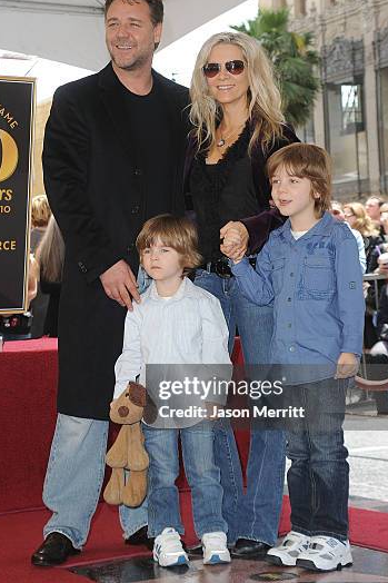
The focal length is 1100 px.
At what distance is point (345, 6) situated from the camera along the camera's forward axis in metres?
40.4

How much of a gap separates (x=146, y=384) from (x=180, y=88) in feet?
3.81

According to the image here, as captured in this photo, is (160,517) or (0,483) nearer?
(160,517)

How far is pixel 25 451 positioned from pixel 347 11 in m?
37.8

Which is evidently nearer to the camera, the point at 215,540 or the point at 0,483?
the point at 215,540

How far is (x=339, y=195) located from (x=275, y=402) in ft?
119

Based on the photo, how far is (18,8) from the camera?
18.1ft

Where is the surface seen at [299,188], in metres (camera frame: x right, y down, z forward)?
(0.33, -0.32, 3.42)

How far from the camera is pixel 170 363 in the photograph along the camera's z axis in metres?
3.39

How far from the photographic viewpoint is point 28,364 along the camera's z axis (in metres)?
4.49

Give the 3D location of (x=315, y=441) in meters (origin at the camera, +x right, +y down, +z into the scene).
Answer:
(0.38, 0.47, 3.45)

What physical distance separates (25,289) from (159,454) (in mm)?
1373

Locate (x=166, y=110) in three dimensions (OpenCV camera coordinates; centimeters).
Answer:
(-10, -63, 381)

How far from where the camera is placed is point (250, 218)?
11.4 feet

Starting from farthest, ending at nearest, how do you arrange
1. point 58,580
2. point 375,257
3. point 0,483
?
1. point 375,257
2. point 0,483
3. point 58,580

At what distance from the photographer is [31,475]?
4.57 meters

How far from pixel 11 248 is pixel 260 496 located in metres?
1.66

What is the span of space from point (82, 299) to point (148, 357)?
36 centimetres

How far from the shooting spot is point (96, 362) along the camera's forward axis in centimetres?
365

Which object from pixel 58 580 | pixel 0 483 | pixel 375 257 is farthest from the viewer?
pixel 375 257

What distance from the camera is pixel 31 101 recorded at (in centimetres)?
466

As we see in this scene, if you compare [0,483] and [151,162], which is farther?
[0,483]

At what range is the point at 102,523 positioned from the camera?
430 centimetres
